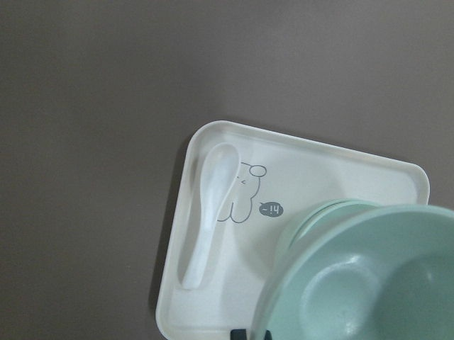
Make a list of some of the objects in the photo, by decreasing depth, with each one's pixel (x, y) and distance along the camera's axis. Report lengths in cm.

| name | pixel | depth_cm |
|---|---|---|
| white tray | [282, 176] | 35.3 |
| white spoon | [220, 168] | 31.4 |
| light green cup | [351, 270] | 20.4 |

